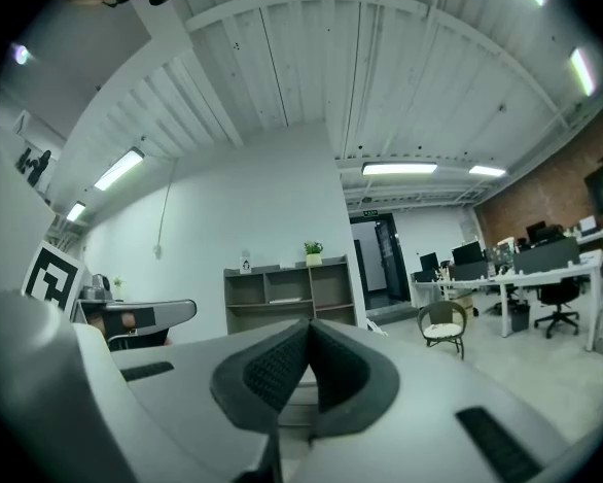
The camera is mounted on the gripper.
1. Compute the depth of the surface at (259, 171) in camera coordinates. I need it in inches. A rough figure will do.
Roughly 55 inches.
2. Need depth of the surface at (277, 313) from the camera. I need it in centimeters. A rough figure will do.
Roughly 104 centimeters.
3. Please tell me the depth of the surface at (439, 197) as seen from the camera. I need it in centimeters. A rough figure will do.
Roughly 331 centimeters.
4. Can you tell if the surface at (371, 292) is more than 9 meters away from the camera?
No.
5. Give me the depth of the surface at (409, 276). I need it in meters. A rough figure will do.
Roughly 3.27 meters.
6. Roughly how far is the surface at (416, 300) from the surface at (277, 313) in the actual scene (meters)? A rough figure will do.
Roughly 3.73 meters.
